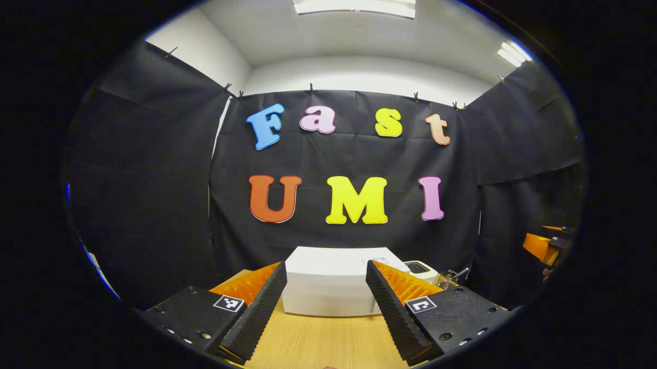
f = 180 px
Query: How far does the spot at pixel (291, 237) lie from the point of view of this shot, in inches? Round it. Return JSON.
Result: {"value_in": 33}
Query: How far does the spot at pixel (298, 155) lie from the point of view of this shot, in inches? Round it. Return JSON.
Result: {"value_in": 37}
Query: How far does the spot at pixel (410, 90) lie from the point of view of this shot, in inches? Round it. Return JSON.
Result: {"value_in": 46}
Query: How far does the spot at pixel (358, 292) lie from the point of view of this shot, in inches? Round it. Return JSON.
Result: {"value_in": 16}
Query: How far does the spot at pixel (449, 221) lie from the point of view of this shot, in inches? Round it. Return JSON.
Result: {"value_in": 33}
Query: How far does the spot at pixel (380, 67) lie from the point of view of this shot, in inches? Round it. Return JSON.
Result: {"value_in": 55}
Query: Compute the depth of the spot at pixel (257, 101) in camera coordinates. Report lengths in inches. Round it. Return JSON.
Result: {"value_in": 39}
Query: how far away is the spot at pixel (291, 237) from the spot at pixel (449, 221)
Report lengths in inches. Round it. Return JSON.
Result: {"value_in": 36}
